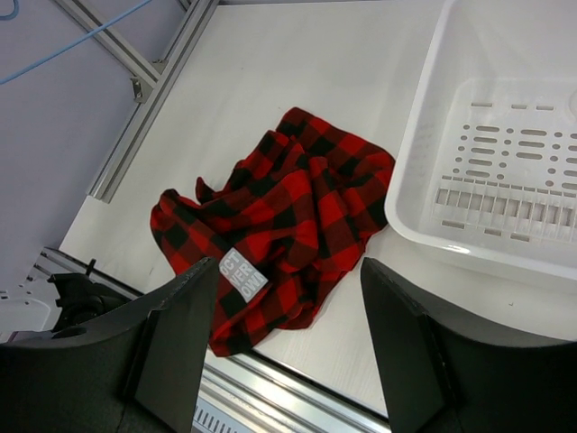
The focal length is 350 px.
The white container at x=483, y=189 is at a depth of 0.488 metres.
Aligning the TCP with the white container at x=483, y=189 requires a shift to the right.
